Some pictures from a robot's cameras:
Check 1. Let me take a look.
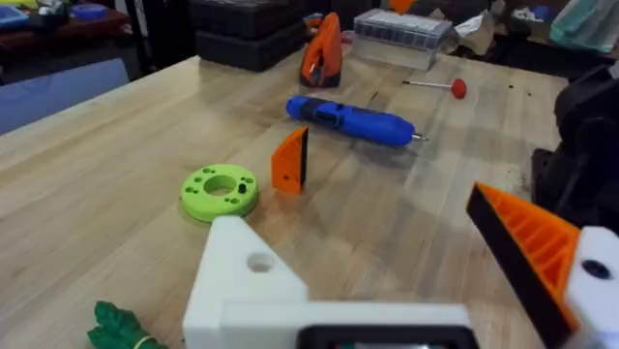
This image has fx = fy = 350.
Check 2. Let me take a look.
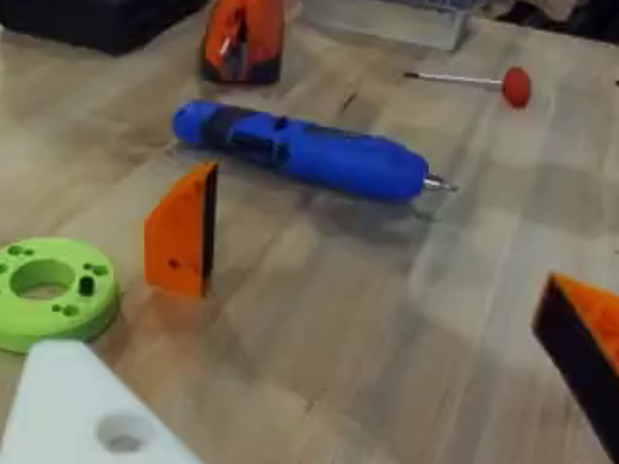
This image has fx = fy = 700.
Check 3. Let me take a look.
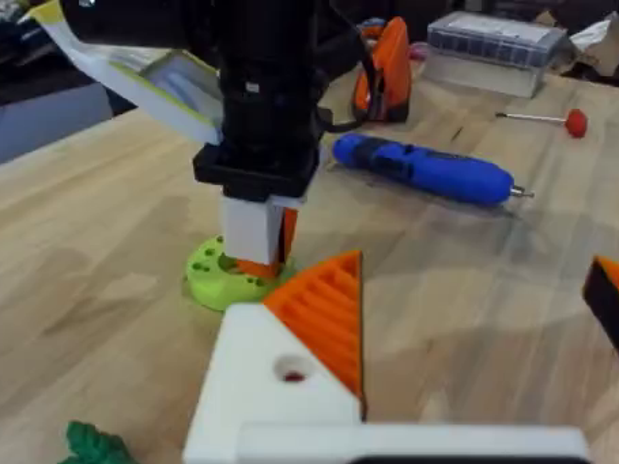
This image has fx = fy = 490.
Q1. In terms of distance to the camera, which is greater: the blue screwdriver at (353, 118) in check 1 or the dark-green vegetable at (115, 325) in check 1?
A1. The blue screwdriver.

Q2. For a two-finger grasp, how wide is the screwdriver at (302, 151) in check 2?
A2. 4.6 centimetres.

